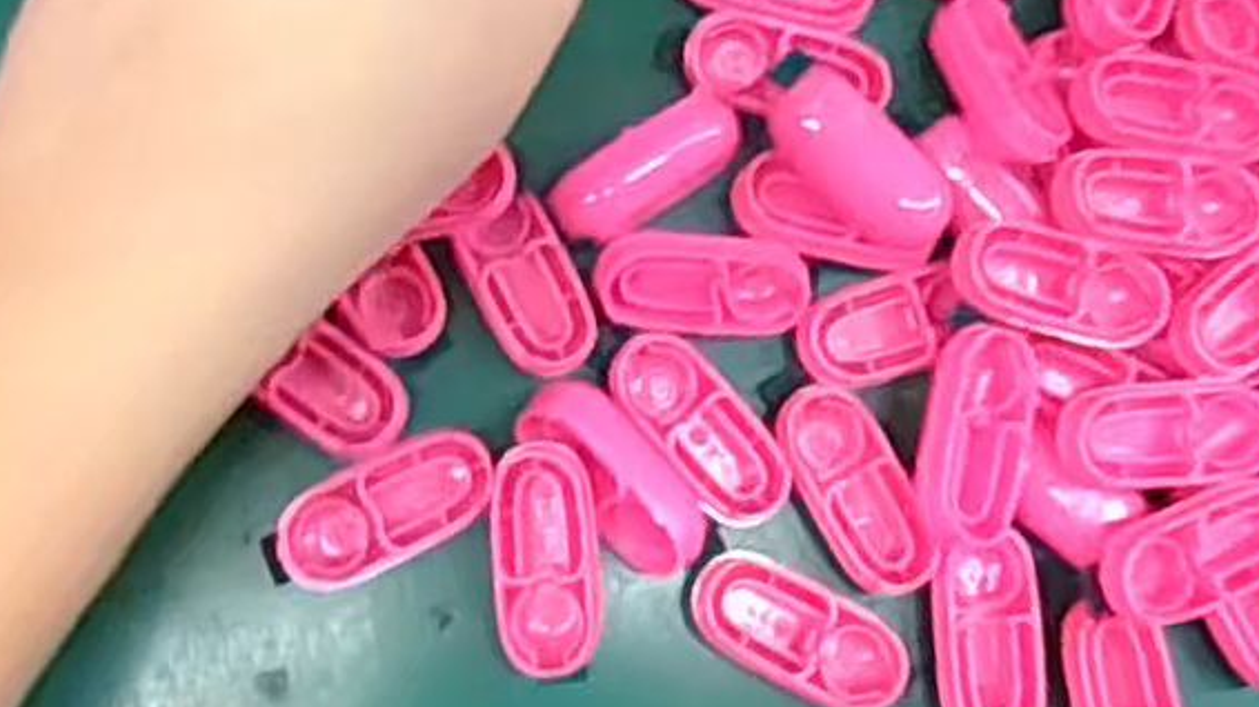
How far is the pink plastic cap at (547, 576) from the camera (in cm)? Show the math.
Opposite edges: (535, 442), (556, 680)
Actual size ≈ 3.7 cm
Apparent size = √((556 - 535)² + (680 - 442)²) = 239 px
Focal length ≈ 1510 px
Distance = focal length × actual size / apparent size = 1510 × 3.7 / 239 = 23.4 cm
